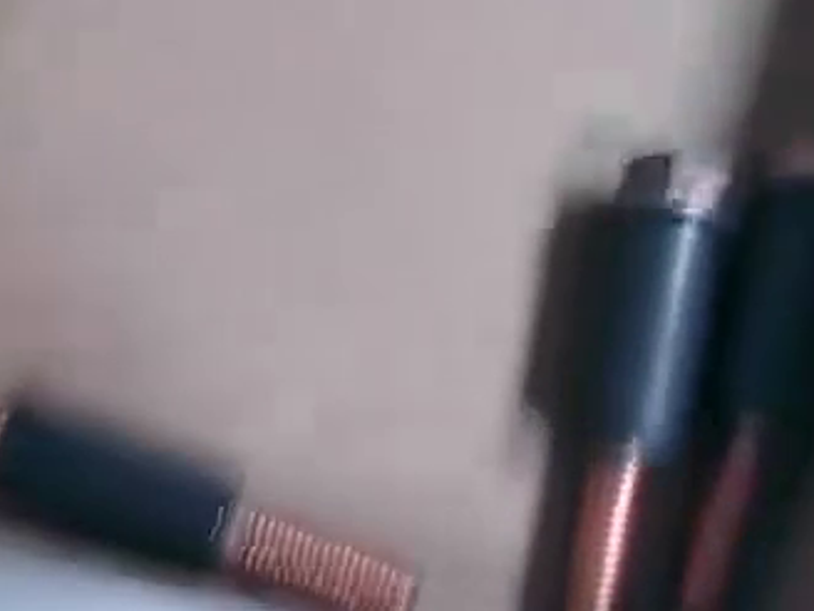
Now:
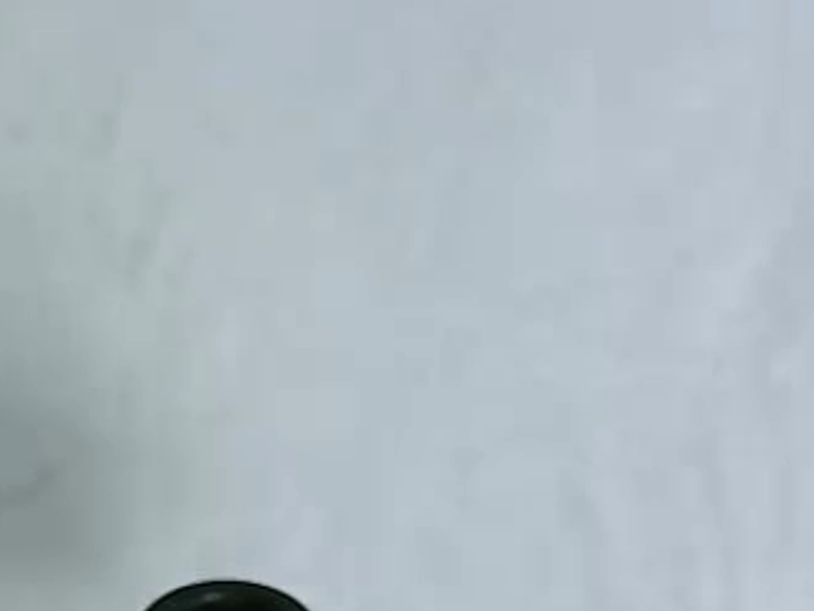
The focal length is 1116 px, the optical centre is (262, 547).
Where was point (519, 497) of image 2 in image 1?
out of view
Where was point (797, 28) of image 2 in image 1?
out of view
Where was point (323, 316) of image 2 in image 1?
out of view
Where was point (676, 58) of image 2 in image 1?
out of view
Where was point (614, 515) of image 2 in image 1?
out of view
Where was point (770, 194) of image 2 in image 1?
out of view
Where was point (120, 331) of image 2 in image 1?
out of view
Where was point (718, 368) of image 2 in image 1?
out of view
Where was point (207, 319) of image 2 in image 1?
out of view
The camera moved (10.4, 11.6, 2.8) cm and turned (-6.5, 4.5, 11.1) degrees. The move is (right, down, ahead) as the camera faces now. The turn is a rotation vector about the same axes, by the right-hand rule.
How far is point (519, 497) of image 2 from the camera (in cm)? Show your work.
In image 1: out of view, so can't triangulate
Depth by eye ≈ 17.0 cm
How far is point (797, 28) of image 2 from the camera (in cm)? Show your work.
In image 1: out of view, so can't triangulate
Depth by eye ≈ 16.4 cm
